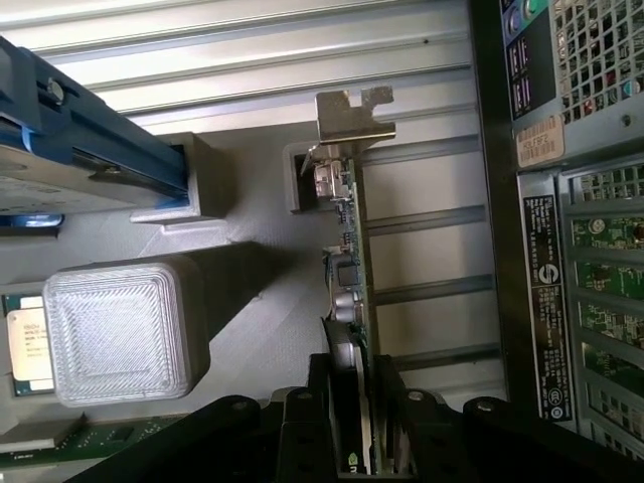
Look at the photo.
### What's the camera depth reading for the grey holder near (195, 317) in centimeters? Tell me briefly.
9 cm from the camera.

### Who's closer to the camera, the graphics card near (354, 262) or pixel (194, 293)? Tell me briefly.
pixel (194, 293)

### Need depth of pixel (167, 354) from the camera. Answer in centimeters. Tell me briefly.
Approximately 8 cm.

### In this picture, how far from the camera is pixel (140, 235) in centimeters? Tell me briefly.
Roughly 22 cm from the viewpoint.

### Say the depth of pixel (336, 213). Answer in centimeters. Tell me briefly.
Looks like 22 cm.

